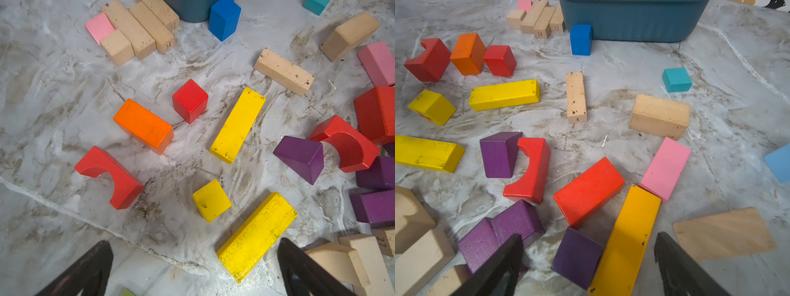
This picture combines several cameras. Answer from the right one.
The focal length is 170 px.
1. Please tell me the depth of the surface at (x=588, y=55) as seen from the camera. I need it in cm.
Around 27.2 cm.
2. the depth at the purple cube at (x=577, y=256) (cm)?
Around 12.5 cm.
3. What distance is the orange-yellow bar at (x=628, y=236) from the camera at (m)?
Around 0.143 m.
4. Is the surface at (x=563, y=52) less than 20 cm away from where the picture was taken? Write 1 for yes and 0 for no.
0
